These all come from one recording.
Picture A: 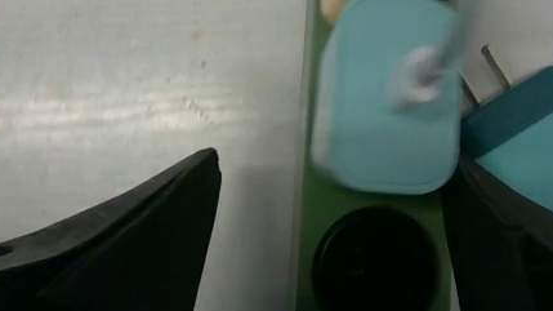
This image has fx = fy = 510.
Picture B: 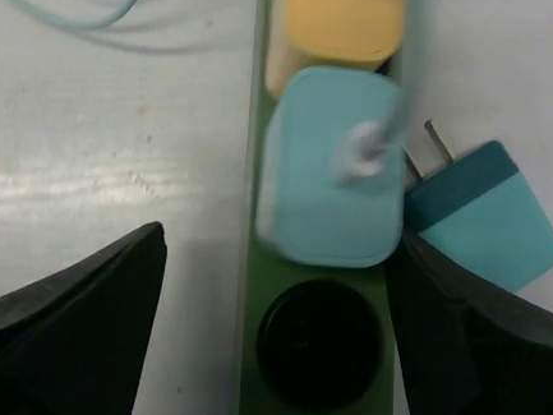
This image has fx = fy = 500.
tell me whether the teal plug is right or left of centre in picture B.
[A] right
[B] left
A
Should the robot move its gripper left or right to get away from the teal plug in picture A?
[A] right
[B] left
B
